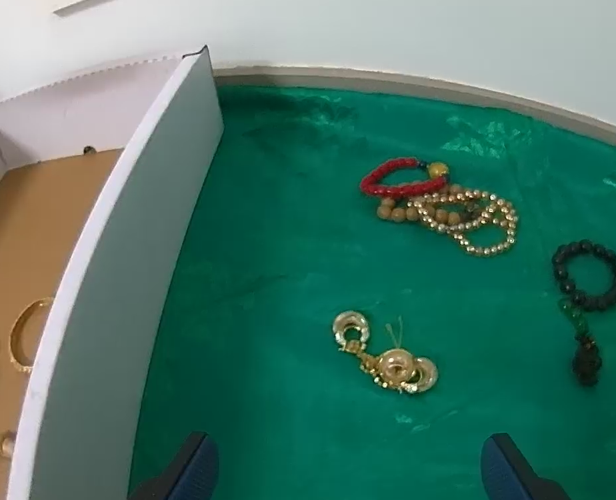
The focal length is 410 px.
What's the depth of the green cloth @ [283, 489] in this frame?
20.9 centimetres
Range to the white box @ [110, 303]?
21.5 centimetres
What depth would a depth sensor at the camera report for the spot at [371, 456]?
21.8 centimetres
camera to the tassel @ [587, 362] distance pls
23.9 centimetres
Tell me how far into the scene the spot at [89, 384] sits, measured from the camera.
18.7 centimetres
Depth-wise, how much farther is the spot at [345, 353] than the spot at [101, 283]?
5.4 centimetres
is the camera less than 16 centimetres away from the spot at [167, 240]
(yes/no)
No
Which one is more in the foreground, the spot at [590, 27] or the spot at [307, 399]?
The spot at [307, 399]
